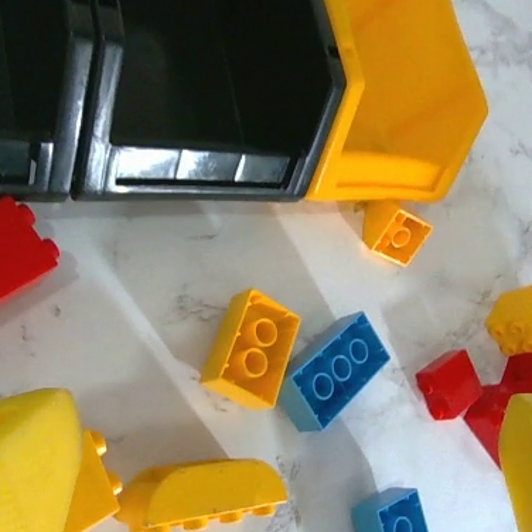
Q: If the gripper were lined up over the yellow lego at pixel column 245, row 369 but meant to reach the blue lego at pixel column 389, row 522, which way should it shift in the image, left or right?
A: right
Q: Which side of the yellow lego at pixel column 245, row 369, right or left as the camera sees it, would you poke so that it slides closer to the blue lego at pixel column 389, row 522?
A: left
